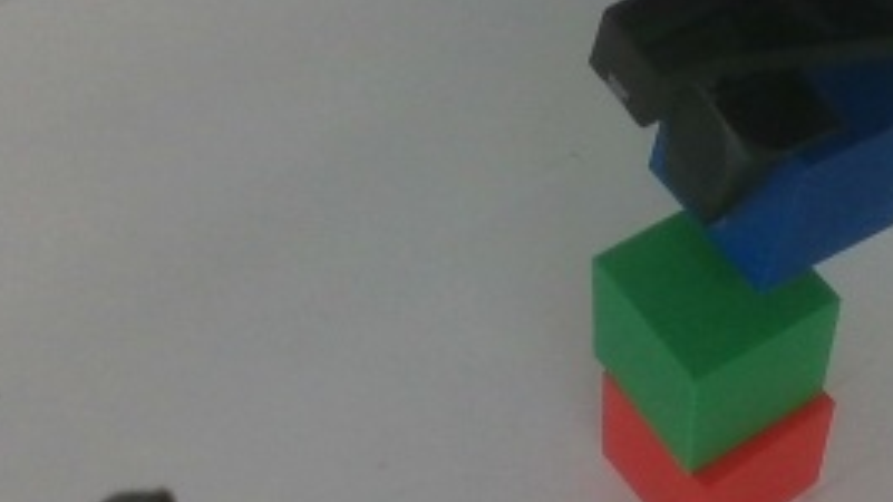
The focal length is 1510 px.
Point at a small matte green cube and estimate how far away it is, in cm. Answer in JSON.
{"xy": [710, 346], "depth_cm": 39.9}
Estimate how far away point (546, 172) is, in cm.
58.4
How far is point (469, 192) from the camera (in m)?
0.579
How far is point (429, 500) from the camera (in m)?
0.497
